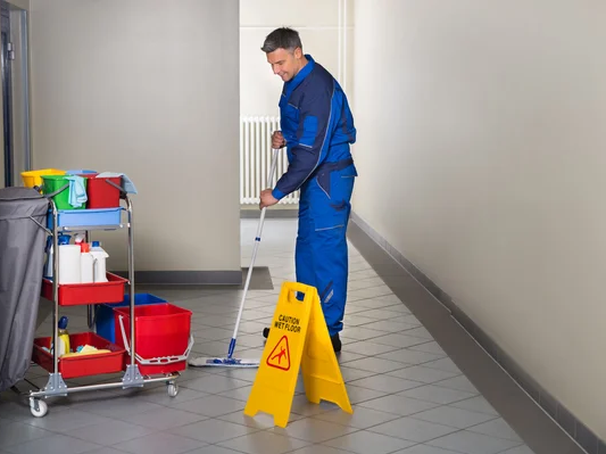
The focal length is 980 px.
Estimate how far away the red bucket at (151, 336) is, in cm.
384.8
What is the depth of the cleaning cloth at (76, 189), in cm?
368.0
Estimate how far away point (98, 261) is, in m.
3.762
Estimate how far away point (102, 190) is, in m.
3.746
